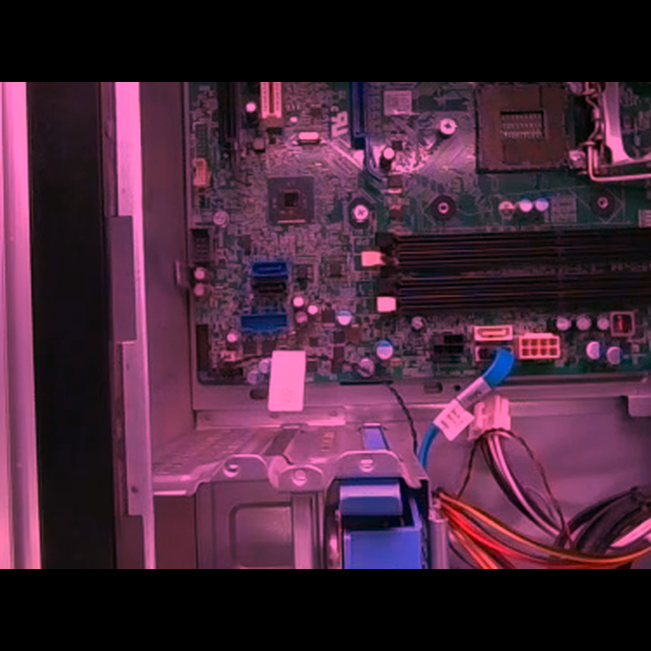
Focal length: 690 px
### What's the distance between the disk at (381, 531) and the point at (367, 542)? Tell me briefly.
Close to 0.005 m.

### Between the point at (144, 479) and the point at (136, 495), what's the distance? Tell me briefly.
0.004 m

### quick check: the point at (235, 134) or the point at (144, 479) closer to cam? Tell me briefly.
Pretty sure it's the point at (144, 479).

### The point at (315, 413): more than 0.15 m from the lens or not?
Yep

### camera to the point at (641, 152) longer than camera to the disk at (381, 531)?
Yep

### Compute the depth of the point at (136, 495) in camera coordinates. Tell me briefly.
Around 0.175 m.

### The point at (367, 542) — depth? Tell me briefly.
Around 0.182 m.

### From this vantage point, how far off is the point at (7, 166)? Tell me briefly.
The depth is 0.348 m.

